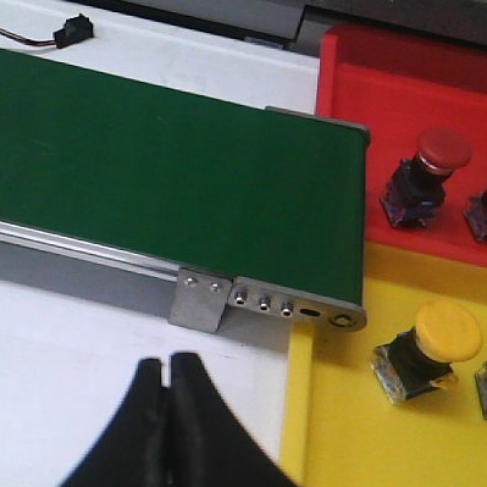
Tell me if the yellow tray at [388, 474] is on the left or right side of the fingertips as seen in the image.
right
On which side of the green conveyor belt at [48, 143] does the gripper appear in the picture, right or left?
right
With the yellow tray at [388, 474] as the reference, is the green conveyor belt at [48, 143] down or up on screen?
up
